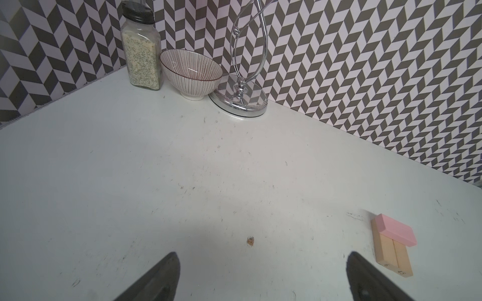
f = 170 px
**Question:** Standing equally far from each, which of the pink slab at pixel column 395, row 230 or the striped bowl at pixel column 193, row 72 would call for the longer focal length to fill the shot?
**Answer:** the pink slab

**Question:** Pushing the spice jar at pixel column 141, row 38 away from the pink slab at pixel column 395, row 230: right or left, camera view?
**Answer:** left

**Question:** Scanning the image column by column from left to right, which do you reach first, the spice jar at pixel column 141, row 38 or the pink slab at pixel column 395, row 230?
**Answer:** the spice jar

**Question:** The left gripper takes the pink slab at pixel column 395, row 230 and the right gripper takes the striped bowl at pixel column 193, row 72, both held across their width. Which gripper is opened further, left arm or right arm?
**Answer:** right arm

**Question:** If you pan a magnifier upward starting at the photo's bottom edge, which of the pink slab at pixel column 395, row 230 or the spice jar at pixel column 141, row 38 does it pass over first?
**Answer:** the pink slab

**Question:** If this image were a map with north pointing up, which of the pink slab at pixel column 395, row 230 or the spice jar at pixel column 141, row 38 would lie further north?
**Answer:** the spice jar

